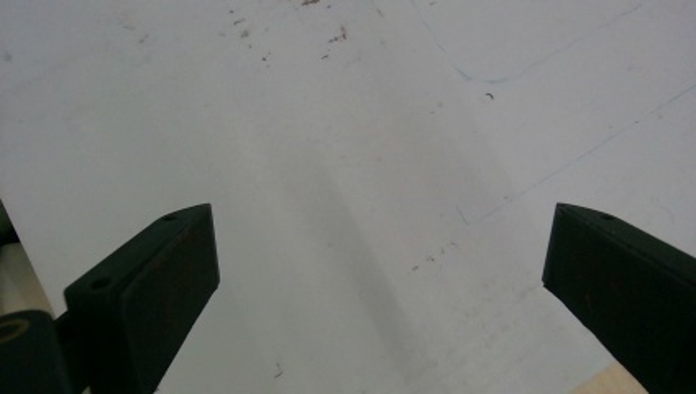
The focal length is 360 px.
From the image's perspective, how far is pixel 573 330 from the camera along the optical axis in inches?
8.87

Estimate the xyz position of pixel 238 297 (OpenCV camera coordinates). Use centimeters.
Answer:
(-6.6, 6.2, 21.8)

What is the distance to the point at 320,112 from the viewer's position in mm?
239

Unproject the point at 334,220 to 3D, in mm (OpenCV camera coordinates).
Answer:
(-8, 15, 229)

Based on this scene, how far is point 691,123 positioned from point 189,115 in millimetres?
352

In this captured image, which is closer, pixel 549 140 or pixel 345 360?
pixel 345 360

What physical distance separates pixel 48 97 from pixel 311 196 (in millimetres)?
183

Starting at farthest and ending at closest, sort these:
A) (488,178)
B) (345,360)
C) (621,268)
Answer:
(488,178) > (345,360) > (621,268)

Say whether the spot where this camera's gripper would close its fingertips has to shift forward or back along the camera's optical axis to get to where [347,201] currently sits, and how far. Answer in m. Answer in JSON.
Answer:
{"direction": "forward", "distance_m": 0.119}

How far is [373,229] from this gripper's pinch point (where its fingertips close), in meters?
0.118

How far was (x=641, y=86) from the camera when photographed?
25.7 centimetres

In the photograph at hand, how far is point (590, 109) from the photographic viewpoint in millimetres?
251

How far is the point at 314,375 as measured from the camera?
213 mm

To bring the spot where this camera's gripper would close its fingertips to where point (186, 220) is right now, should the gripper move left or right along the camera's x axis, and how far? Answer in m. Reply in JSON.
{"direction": "left", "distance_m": 0.047}

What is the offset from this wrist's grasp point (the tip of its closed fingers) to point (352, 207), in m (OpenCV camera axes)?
(-0.005, -0.002, 0.118)

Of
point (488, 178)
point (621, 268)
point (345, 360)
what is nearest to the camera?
point (621, 268)

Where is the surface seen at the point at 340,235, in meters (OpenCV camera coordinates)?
(-0.004, 0.024, 0.227)

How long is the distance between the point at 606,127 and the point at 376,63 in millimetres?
169

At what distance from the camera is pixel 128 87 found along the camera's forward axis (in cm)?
23.4

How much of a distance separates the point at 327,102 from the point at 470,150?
10.2 centimetres

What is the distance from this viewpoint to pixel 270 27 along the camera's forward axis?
0.803 feet

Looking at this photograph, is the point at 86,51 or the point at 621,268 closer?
the point at 621,268

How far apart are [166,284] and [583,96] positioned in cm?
28.9

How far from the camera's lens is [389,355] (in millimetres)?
218

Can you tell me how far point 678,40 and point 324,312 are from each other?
32.5 centimetres

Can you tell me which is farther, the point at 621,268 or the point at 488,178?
the point at 488,178

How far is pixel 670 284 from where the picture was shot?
0.062 meters
